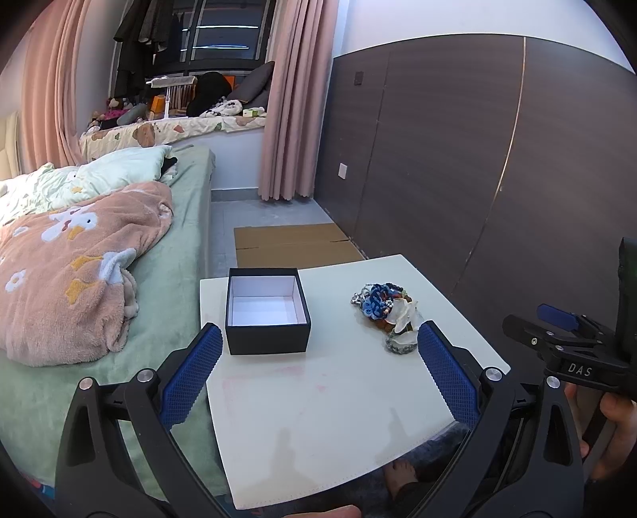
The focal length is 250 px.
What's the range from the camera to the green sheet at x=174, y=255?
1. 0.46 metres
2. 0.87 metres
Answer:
1
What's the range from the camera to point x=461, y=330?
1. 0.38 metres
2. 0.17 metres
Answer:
1
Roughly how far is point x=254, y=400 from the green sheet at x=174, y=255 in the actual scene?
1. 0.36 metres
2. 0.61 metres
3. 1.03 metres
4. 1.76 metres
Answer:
1
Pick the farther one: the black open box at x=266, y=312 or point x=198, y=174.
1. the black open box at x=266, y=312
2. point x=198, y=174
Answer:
2
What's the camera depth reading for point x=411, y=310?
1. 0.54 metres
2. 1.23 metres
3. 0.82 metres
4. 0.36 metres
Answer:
4
